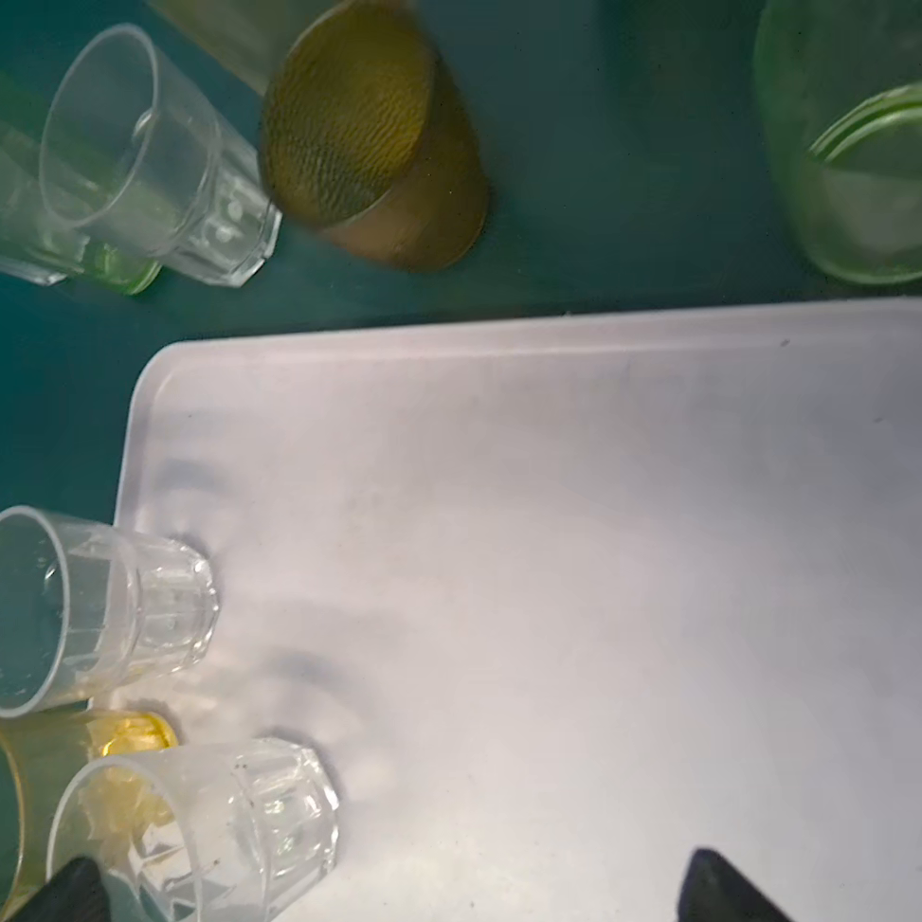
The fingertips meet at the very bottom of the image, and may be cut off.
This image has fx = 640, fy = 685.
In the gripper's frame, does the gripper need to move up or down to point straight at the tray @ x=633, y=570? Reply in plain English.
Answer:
To aim directly at the tray @ x=633, y=570, the end effector must shift, in its own frame, down.
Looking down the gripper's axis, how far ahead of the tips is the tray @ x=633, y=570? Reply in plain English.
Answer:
Counting only the direction the gripper points, the tray @ x=633, y=570 is ahead of the jaw tips by 13.7 cm.
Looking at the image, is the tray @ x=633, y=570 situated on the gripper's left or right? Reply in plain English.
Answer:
The tray @ x=633, y=570 lies to the gripper's right.
